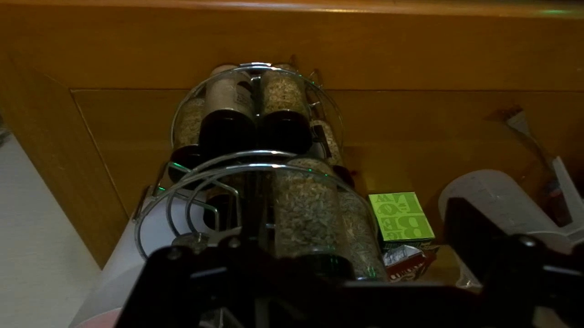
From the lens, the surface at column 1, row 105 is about 34.2 cm away.
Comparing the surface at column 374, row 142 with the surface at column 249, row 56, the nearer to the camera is the surface at column 249, row 56.
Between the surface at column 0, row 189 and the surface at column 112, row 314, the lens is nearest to the surface at column 112, row 314.
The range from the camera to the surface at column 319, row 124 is 34.2 cm.
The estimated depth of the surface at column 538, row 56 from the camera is 35.0 cm.
